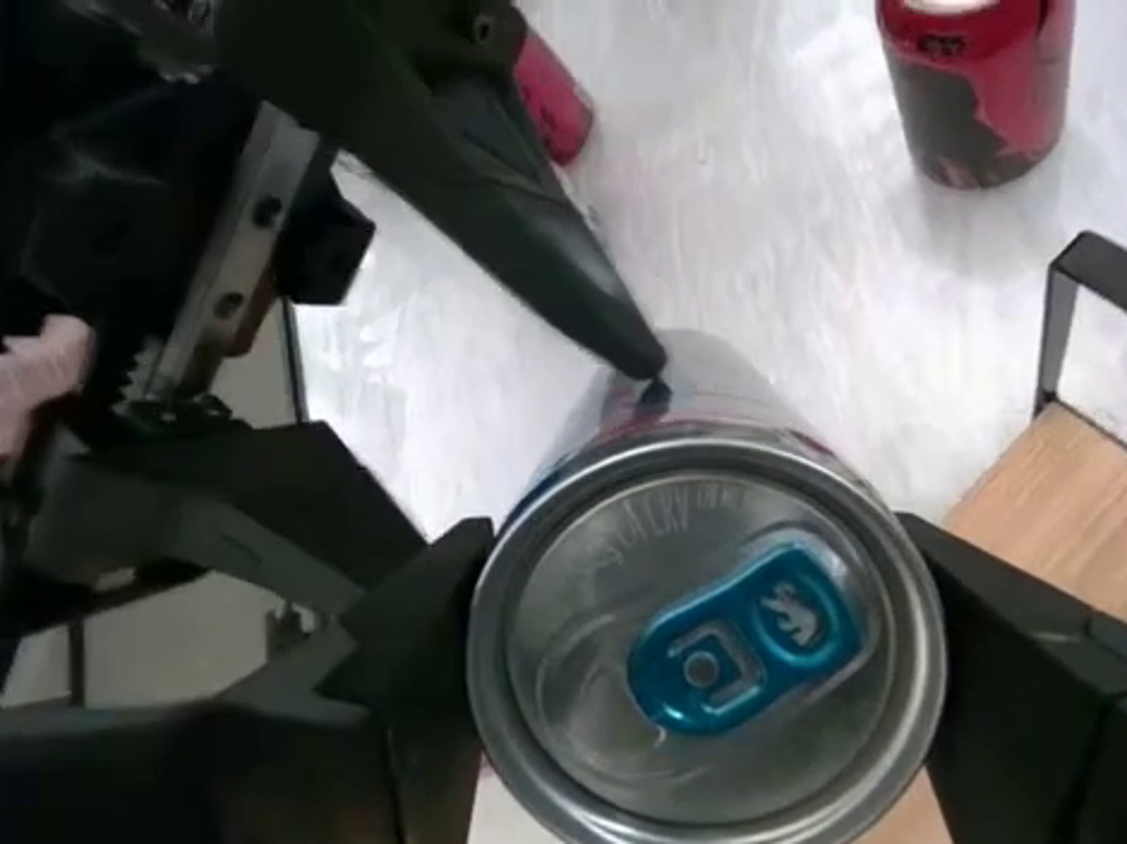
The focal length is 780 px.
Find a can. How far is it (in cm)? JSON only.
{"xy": [708, 648], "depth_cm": 7.4}
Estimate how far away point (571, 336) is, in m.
0.109
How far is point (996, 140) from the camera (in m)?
0.307
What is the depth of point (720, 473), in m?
0.074
